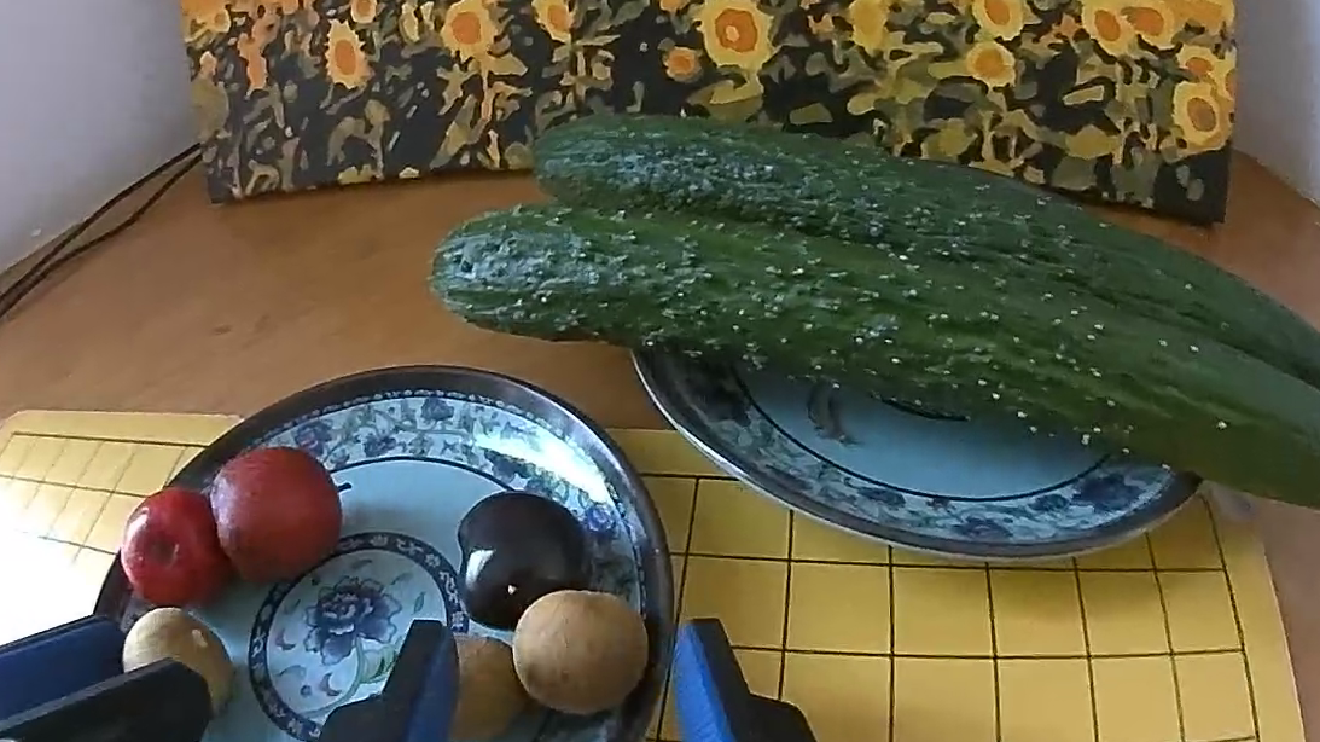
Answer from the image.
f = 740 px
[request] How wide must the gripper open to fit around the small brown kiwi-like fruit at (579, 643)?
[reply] ~24 millimetres
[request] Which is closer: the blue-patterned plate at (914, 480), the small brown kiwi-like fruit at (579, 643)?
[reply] The small brown kiwi-like fruit
